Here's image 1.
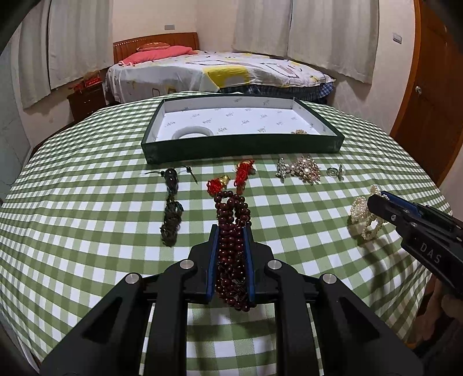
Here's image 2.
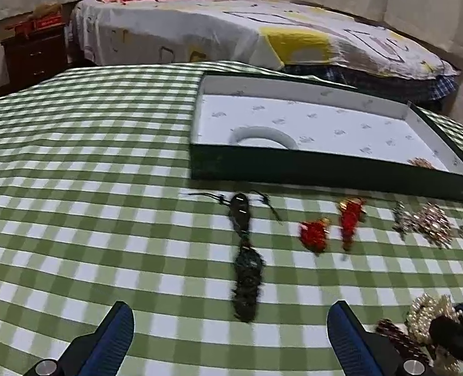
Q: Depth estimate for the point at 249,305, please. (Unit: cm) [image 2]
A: 16.3 centimeters
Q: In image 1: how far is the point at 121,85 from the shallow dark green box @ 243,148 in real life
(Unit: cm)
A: 163.6 centimeters
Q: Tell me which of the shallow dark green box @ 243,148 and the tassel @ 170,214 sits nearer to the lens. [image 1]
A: the tassel
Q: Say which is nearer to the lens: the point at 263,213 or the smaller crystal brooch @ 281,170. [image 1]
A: the point at 263,213
